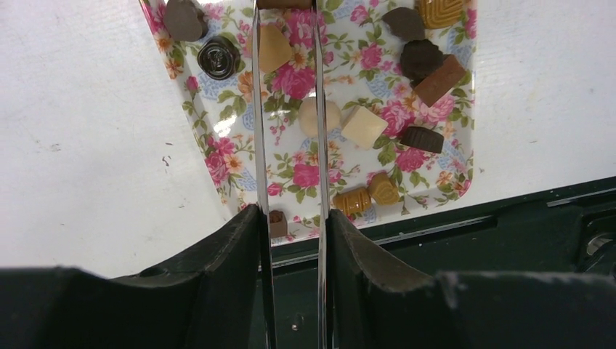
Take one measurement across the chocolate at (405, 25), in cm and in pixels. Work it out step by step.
Real span: about 2.1 cm
Endpoints: (391, 32), (420, 18)
Span in the image = sqrt((420 - 391)^2 + (32 - 18)^2) = 32 px
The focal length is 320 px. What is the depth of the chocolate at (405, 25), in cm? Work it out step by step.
Distance = focal length * real span / span in the image = 320 * 2.1 / 32 = 21.0 cm
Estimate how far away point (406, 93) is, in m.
0.247
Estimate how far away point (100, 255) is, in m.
0.296
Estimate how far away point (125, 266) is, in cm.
30.5
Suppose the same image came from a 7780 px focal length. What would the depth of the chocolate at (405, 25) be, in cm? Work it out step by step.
Distance = focal length * real span / span in the image = 7780 * 2.1 / 32 = 510.6 cm
